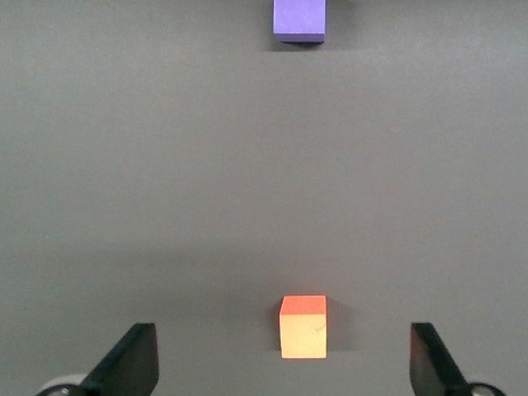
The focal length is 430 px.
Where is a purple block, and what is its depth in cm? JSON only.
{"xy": [299, 0], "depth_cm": 52.0}
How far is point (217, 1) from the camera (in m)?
0.569
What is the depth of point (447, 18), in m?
0.558
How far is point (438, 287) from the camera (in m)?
0.617
